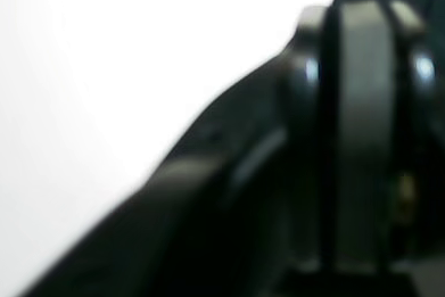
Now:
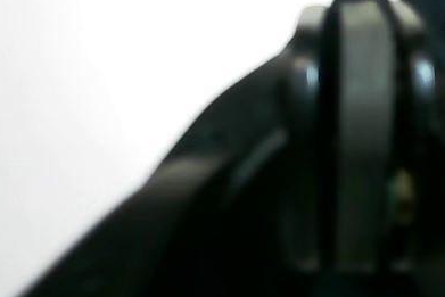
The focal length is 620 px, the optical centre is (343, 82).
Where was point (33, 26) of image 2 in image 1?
[73, 9]
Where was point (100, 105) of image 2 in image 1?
[132, 70]
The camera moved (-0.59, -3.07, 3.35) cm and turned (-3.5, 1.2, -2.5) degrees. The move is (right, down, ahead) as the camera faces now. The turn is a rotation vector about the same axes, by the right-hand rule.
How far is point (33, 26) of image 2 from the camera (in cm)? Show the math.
In image 1: (73, 9)
Lens distortion: small
Without the rotation = (73, 9) rotated by (3.5, -1.2, 2.5) degrees = (59, -43)
Parallax in y = -43 - 26 = -69 px
Pixels from centre = -43 - 82 = -125 px
Depth = (focal length · move down - pixels from centre · move ahead) / parallax = (620 · (-3.07) - (-125) · 3.35) / (-69) = (-1903.4 - (-418.75)) / (-69) = -1484.65 / (-69) = 21.5 cm
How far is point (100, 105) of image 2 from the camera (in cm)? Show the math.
In image 1: (132, 70)
Lens distortion: small
Without the rotation = (132, 70) rotated by (3.5, -1.2, 2.5) degrees = (118, 22)
Parallax in y = 22 - 105 = -83 px
Pixels from centre = 22 - 82 = -60 px
Depth = (focal length · move down - pixels from centre · move ahead) / parallax = (620 · (-3.07) - (-60) · 3.35) / (-83) = (-1903.4 - (-201)) / (-83) = -1702.4 / (-83) = 20.5 cm
